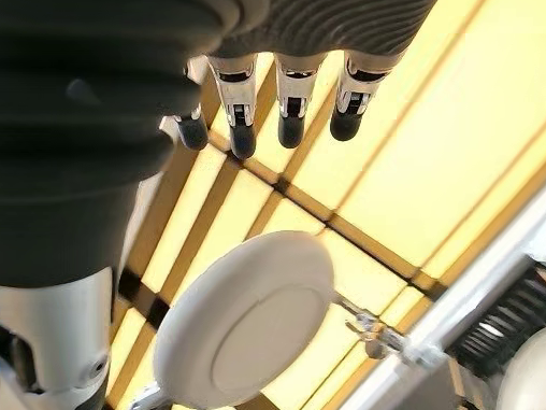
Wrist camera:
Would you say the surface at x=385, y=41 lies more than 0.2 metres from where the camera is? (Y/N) N
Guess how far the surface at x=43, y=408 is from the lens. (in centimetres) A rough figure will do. 9 centimetres
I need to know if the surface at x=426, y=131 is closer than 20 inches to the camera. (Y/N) N
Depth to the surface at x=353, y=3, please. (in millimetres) 83 millimetres
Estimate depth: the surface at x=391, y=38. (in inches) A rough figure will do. 4 inches
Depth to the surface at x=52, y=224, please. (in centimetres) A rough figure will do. 6 centimetres
